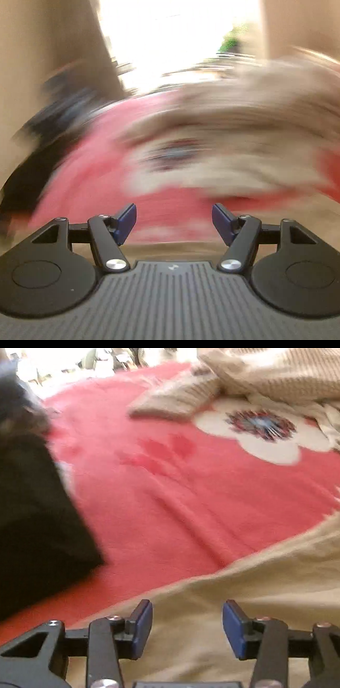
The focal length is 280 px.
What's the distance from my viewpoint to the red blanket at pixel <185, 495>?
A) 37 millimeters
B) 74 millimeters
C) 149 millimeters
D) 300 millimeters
D) 300 millimeters
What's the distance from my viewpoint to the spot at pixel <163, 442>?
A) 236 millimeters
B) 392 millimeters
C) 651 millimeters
B) 392 millimeters
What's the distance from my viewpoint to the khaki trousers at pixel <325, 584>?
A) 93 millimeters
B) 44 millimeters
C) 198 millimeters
C) 198 millimeters
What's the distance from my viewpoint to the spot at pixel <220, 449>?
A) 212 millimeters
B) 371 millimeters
B) 371 millimeters
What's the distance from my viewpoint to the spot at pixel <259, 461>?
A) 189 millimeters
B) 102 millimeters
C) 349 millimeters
C) 349 millimeters
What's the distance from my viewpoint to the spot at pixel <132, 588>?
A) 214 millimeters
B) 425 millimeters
A) 214 millimeters
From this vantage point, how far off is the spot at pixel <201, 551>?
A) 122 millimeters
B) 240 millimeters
B) 240 millimeters
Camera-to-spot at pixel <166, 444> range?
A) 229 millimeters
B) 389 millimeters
B) 389 millimeters
